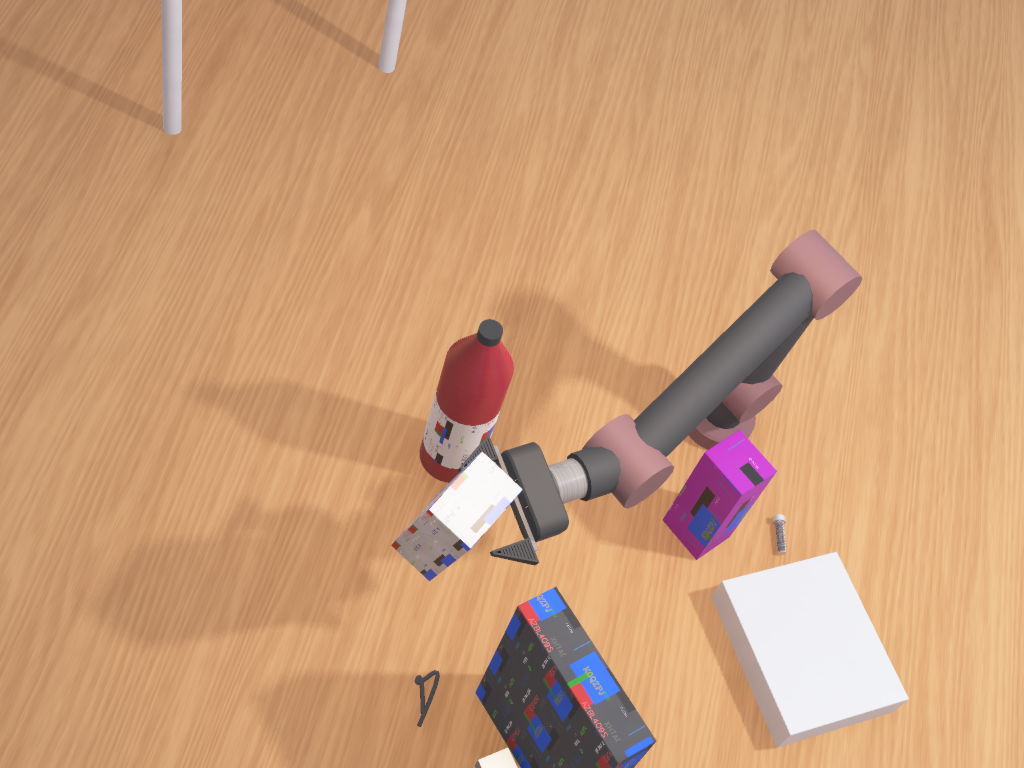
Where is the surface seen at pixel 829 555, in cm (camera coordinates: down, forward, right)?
(23.7, 194.2, 43.8)

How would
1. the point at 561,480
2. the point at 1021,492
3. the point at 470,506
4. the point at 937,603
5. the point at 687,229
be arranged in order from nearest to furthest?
the point at 470,506 → the point at 561,480 → the point at 937,603 → the point at 1021,492 → the point at 687,229

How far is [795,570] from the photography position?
1.918m

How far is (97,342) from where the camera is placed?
1955 mm

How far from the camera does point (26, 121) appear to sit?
2.139 meters

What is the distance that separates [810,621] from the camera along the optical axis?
1880mm

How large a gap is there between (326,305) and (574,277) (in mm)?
391

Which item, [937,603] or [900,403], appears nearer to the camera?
[937,603]

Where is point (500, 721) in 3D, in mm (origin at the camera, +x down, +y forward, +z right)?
(419, 1746, -14)

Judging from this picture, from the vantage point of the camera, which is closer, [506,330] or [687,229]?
[506,330]

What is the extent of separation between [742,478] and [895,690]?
352 mm

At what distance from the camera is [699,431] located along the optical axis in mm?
2035

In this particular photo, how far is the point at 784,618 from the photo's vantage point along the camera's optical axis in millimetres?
1875

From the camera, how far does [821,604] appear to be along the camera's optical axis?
1898mm

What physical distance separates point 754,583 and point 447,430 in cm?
46.3

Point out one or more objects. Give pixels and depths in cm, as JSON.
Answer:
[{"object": "bolt", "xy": [780, 535], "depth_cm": 198.7}]

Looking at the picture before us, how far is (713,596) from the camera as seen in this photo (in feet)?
6.300

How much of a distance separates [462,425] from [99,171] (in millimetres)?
732
